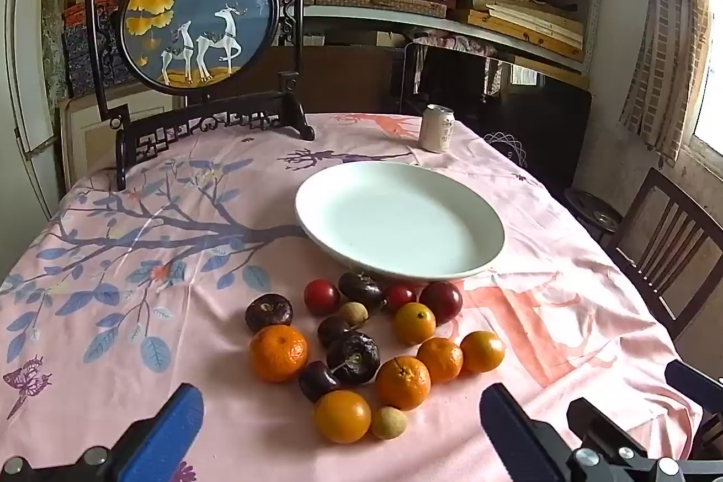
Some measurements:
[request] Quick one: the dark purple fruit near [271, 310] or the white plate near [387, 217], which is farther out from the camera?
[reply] the white plate
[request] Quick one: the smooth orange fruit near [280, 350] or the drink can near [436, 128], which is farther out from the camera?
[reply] the drink can
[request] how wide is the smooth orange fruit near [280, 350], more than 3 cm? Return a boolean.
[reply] true
